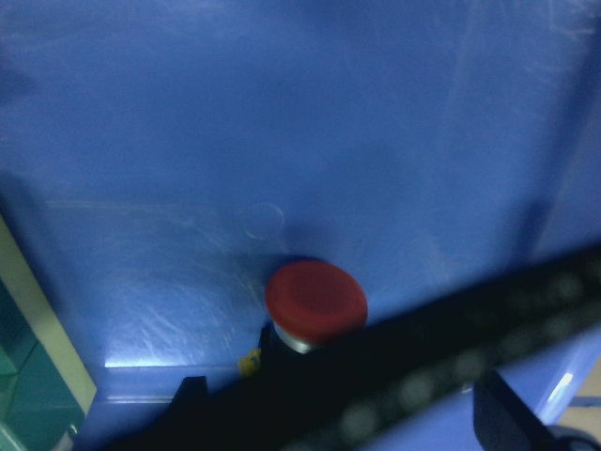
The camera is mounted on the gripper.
Checking: how far is the point at (99, 112) from my camera right now?
13.3 cm
Checking: how far is the point at (387, 260) from my camera right now?
17.1 cm
Checking: how far is the point at (583, 319) from my camera right now?
10.8 cm
Checking: how far is the point at (229, 359) from my camera right now?
19.9 cm
Checking: how far is the point at (315, 423) from my camera right now?
8.7 cm
